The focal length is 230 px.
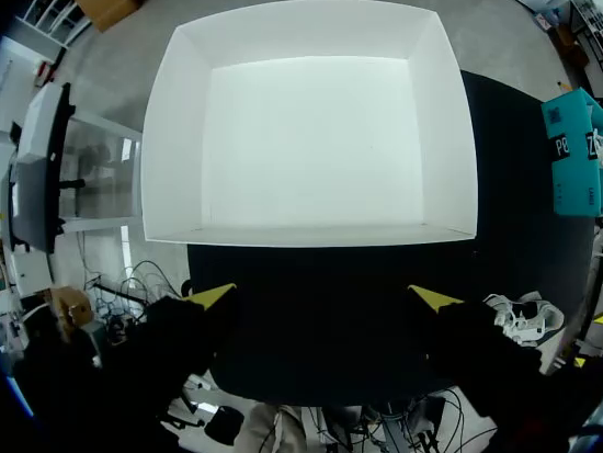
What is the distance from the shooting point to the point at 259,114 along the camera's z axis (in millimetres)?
343

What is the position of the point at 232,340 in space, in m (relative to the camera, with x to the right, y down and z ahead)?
(-0.132, 0.217, 0.388)

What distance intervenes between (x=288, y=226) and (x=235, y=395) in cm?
41.5

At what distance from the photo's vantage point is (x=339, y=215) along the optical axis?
13.68 inches

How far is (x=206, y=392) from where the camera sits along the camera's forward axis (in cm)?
128.7

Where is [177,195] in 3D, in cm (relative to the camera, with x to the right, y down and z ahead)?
(-17.9, -4.1, 29.5)

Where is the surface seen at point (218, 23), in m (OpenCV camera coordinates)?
(-0.134, -0.299, 0.229)

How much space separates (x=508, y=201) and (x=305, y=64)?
46.5 cm

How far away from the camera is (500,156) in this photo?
309mm

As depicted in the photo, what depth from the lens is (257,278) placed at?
36.9 cm

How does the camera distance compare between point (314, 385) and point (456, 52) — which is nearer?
point (314, 385)

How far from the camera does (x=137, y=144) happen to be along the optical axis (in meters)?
1.138

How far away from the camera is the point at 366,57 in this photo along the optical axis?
31.4 centimetres

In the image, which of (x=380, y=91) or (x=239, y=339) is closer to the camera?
(x=380, y=91)

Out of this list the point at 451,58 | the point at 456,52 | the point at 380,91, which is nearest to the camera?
the point at 451,58

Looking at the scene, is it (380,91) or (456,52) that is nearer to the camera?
(380,91)

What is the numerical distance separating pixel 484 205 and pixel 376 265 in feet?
0.767

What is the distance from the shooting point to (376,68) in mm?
315

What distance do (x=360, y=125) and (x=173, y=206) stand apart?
0.304m

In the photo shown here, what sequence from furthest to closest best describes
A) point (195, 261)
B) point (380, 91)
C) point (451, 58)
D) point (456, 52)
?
1. point (456, 52)
2. point (195, 261)
3. point (380, 91)
4. point (451, 58)

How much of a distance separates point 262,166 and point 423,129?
0.264m

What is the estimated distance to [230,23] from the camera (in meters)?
0.234

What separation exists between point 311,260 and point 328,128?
0.680 ft
